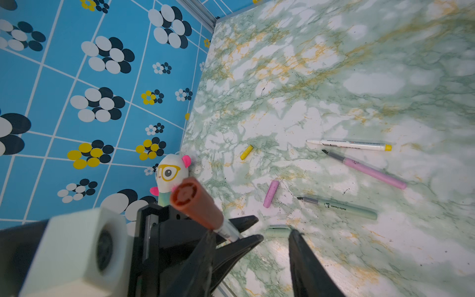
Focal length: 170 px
Say whether the pink cap @ (271,193) is left of the gripper. Answer in JSON.
=> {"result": false}
Relative to my fingertips, how far to the side is the pale grey-green pen? I need it in cm. A rough figure will do. Answer in JSON. Count right as positive.
=> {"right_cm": 15}
depth of the yellow cap @ (246,151)
I need it in cm. A rough figure will do. Answer in JSON.
=> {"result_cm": 41}
